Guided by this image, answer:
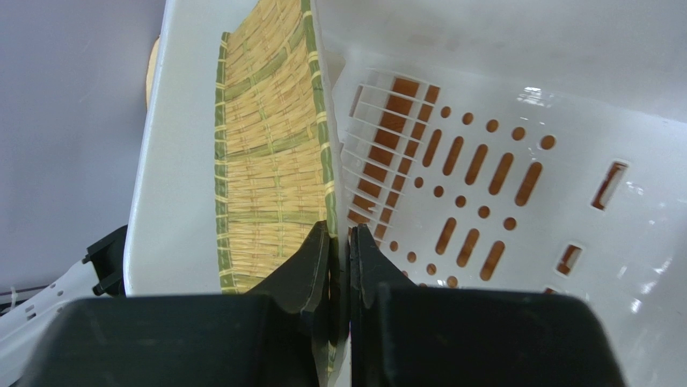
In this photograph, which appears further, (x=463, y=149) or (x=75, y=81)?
(x=75, y=81)

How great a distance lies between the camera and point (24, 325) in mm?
344

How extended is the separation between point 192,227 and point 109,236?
0.18 meters

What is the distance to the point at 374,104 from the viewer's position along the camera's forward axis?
32.5cm

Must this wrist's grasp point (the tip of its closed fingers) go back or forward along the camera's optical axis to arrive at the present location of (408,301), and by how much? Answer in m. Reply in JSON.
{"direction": "back", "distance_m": 0.113}

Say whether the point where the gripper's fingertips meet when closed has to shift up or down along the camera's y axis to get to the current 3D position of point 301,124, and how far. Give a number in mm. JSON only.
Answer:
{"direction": "up", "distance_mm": 54}

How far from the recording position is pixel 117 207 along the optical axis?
0.68 metres

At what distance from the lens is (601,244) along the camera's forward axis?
21.7 centimetres

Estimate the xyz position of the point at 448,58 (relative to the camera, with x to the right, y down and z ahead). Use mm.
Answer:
(88, -107, 276)

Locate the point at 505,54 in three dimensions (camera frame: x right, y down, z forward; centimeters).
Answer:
(12.0, -10.0, 24.7)

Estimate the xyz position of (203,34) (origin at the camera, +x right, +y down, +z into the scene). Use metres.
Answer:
(-0.099, -0.116, 0.252)

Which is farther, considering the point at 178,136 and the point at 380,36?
the point at 380,36

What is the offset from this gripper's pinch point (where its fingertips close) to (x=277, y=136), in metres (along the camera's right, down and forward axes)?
(-0.036, -0.050, 0.054)

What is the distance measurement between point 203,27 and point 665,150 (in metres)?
0.30

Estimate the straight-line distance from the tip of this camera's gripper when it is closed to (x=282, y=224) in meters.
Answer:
0.06

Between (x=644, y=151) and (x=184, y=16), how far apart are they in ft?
1.00

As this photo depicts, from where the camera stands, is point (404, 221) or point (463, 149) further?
point (404, 221)

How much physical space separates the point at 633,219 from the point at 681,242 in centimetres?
2.3

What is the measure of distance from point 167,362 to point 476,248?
0.27 metres

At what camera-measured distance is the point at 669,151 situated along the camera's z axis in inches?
7.48

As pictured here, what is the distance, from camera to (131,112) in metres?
0.62

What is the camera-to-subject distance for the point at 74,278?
369 millimetres

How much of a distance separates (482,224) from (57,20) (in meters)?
0.63

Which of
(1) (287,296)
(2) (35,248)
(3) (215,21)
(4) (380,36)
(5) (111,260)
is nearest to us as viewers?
(1) (287,296)

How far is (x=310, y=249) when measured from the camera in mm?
112

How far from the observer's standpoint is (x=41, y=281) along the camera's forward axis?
639 mm

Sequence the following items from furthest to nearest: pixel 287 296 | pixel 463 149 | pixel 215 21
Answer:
pixel 463 149
pixel 215 21
pixel 287 296
